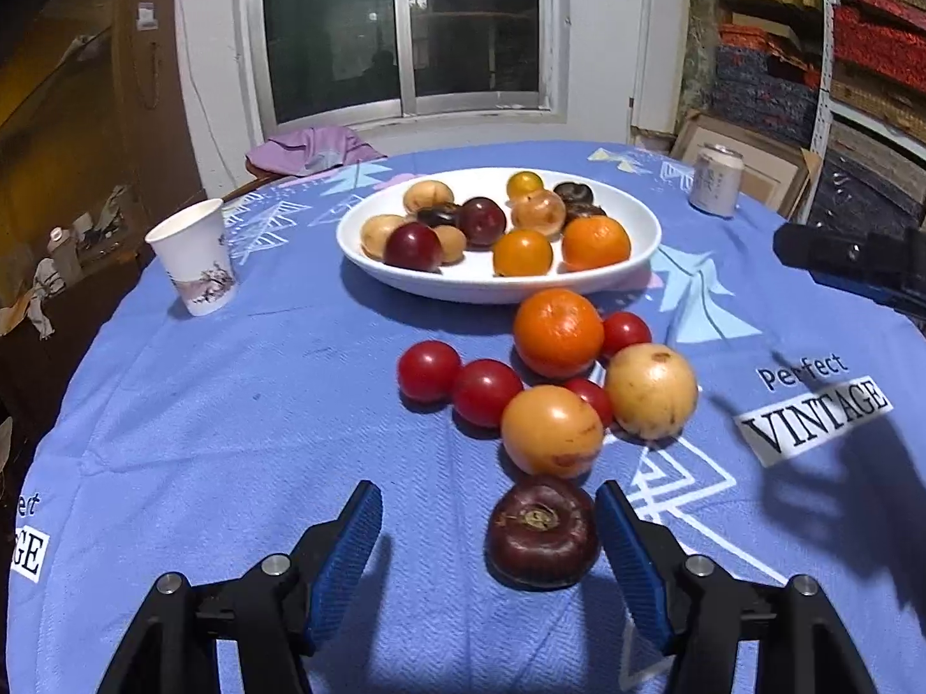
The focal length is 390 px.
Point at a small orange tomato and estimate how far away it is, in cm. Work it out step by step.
Pixel: (519, 253)
Edge pixels: (492, 253), (552, 253)
Size in the image = 552 − 492 = 60 px
Real size ≈ 3.7 cm
Depth = focal length × real size ÷ size in the image = 390 × 3.7 ÷ 60 = 24.1 cm
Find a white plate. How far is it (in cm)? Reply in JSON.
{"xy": [469, 281], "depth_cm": 20.0}
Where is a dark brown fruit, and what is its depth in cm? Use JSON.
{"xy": [541, 534], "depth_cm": 12.3}
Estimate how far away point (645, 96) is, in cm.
115.0
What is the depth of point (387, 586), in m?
0.128
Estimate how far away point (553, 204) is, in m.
0.278
